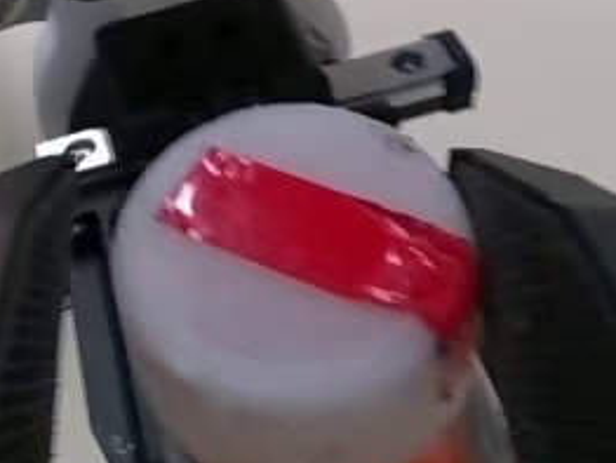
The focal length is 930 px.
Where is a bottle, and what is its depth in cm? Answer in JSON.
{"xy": [295, 250], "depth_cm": 9.3}
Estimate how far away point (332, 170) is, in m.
0.098
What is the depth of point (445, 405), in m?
0.093
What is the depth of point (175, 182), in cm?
10.0
